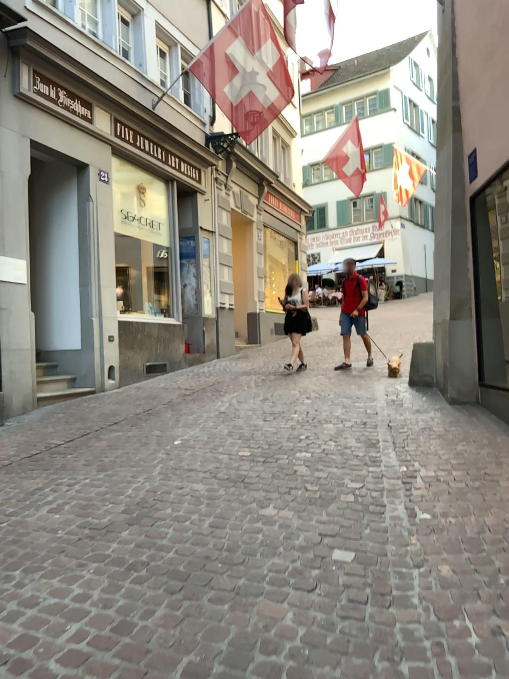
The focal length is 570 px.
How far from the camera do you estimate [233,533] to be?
2.88 meters

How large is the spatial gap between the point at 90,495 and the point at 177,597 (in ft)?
4.34

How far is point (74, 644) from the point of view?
198 centimetres

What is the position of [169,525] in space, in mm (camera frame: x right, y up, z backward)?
(-438, -1010, -2977)

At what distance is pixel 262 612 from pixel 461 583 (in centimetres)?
85

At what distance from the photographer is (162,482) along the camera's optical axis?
361cm

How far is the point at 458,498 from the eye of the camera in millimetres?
3221

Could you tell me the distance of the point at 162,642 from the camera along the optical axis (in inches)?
78.8

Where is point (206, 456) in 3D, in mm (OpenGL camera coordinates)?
(-339, -901, -4133)

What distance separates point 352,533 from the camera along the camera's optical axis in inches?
113

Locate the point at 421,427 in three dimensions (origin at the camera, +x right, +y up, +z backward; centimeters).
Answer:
(139, -79, -471)

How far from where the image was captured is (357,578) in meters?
2.43

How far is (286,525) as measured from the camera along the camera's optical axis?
9.73ft

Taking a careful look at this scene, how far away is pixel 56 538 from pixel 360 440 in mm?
2429

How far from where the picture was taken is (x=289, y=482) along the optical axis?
357 cm
